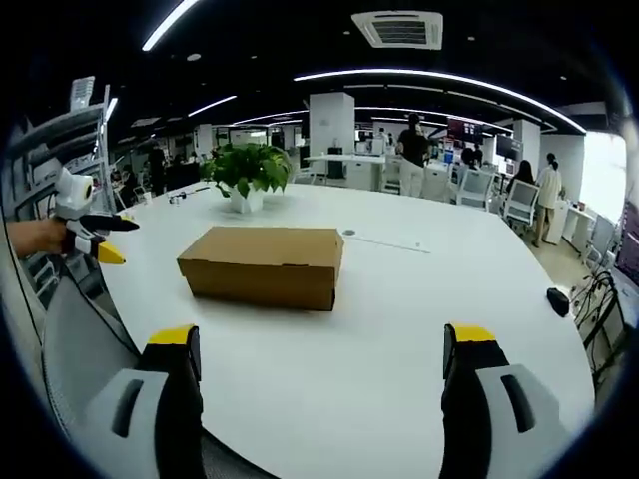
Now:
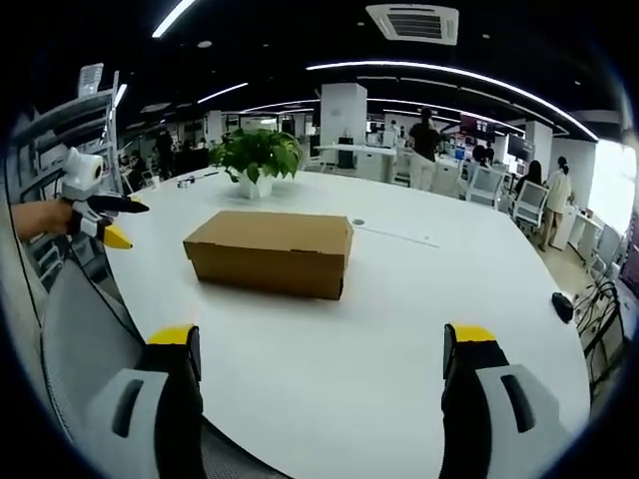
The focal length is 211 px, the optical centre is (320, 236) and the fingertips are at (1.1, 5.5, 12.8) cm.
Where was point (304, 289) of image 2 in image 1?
[296, 302]
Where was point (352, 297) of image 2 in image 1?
[345, 307]
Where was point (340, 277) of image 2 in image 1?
[332, 289]
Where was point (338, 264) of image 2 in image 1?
[330, 277]
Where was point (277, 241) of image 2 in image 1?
[268, 256]
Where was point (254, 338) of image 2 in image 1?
[249, 351]
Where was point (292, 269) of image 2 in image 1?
[284, 283]
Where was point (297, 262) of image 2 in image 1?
[288, 276]
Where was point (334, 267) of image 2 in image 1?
[325, 279]
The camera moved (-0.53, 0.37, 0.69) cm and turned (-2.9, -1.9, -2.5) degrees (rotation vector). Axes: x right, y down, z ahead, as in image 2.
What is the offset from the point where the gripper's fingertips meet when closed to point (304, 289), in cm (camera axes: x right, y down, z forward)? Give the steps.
In image 1: (296, 302)
Lens distortion: small
Without the rotation = (296, 302) rotated by (2.9, 1.9, 2.5) degrees = (301, 289)
Parallax in x = 301 − 304 = -3 px, too small to triangulate
Depth ≈ 34.8 cm
Right of the camera ≈ -2.8 cm
Down from the camera ≈ 9.1 cm
Offset = (right, down, depth) − fingertips = (-2.8, 9.1, 34.8) − (1.1, 5.5, 12.8) = (-3.9, 3.6, 22.0) cm
If I closed now, would that point be between the fingertips? no
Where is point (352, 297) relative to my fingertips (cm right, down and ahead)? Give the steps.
In image 1: (345, 307)
Lens distortion: small
Without the rotation = (345, 307) rotated by (2.9, 1.9, 2.5) degrees = (349, 297)
Parallax in x = 349 − 352 = -3 px, too small to triangulate
Depth ≈ 35.4 cm
Right of the camera ≈ 5.6 cm
Down from the camera ≈ 10.8 cm
Offset = (right, down, depth) − fingertips = (5.6, 10.8, 35.4) − (1.1, 5.5, 12.8) = (4.5, 5.3, 22.6) cm
If I closed now, would that point be between the fingertips? no
